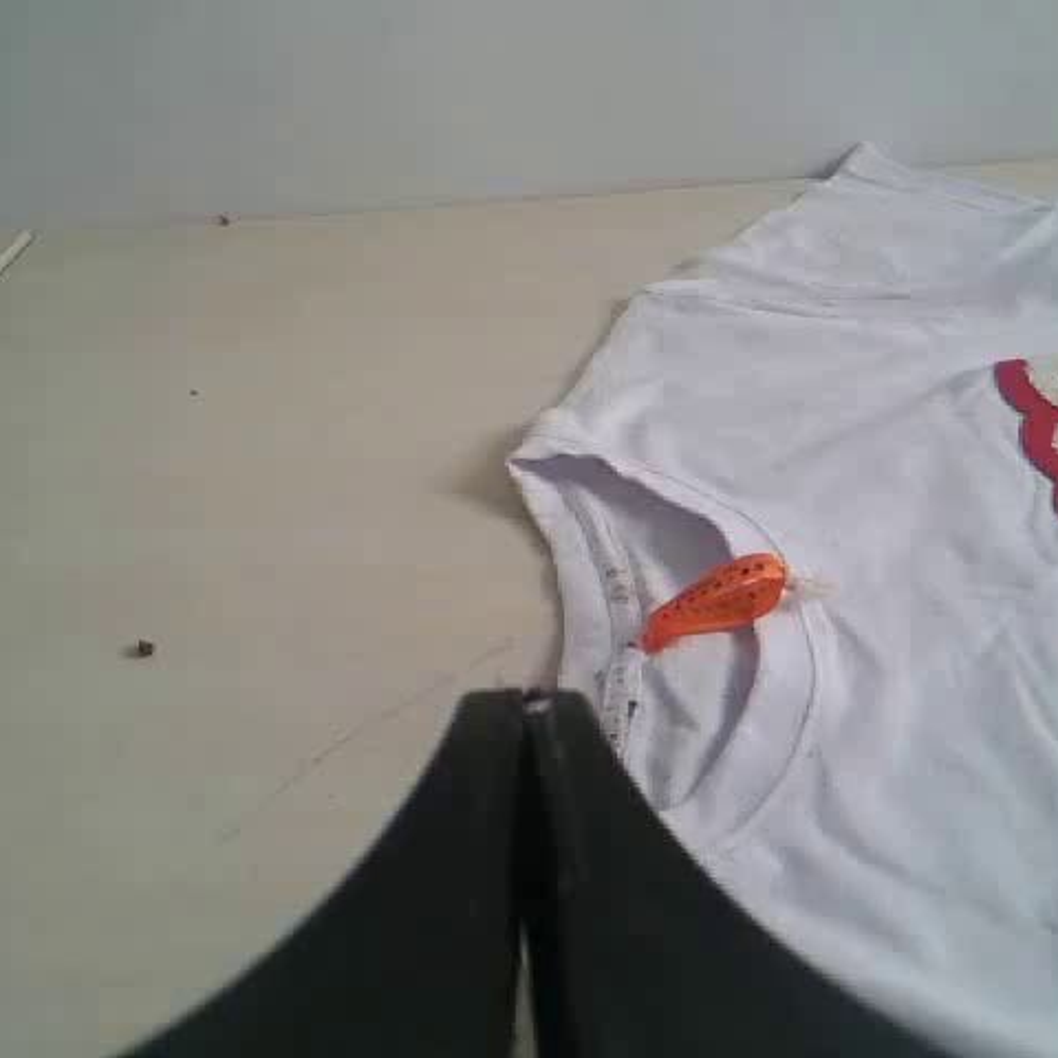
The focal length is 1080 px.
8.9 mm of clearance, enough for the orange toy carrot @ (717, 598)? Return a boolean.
false
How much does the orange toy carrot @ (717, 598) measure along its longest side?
52 mm or so.
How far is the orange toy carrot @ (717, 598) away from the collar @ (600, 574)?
Around 53 mm.
